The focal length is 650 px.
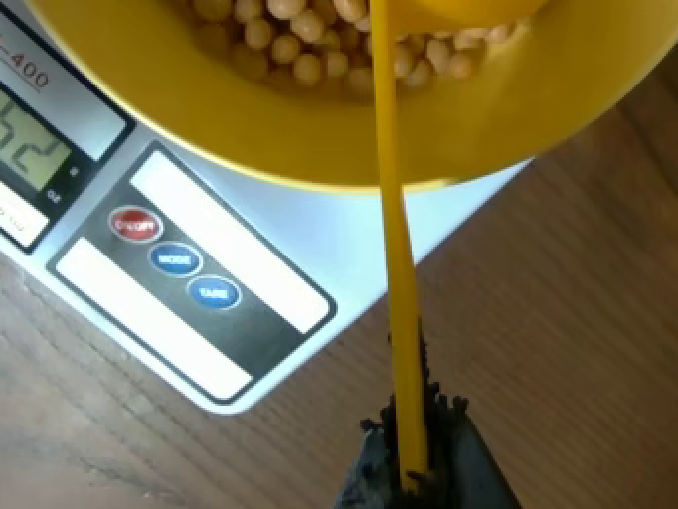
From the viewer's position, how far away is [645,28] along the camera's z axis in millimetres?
99

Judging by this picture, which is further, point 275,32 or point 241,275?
point 241,275

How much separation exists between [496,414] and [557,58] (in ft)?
0.456

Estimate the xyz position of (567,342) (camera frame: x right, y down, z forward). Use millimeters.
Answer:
(76, 29, 207)

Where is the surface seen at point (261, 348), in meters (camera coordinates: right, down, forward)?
(-0.022, 0.028, 0.195)

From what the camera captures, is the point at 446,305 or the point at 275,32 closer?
the point at 275,32

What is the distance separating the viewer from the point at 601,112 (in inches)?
3.87

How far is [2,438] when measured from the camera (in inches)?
9.32

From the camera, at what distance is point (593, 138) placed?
18.3 centimetres

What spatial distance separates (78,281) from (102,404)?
0.055 m

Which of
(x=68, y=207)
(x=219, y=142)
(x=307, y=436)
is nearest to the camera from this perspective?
(x=219, y=142)

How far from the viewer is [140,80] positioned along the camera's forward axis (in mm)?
110

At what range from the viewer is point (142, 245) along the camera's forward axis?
186 mm

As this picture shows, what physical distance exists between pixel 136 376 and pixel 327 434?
67 mm

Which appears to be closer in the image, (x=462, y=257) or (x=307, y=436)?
(x=462, y=257)

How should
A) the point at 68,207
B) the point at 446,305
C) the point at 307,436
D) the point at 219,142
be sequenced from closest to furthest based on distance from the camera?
the point at 219,142 < the point at 68,207 < the point at 446,305 < the point at 307,436

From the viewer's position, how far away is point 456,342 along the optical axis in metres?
0.210

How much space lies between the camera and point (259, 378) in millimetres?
200

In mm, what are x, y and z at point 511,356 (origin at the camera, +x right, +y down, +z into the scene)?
(58, 34, 210)

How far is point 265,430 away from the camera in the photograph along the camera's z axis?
228 mm

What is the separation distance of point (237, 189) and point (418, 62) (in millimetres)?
64
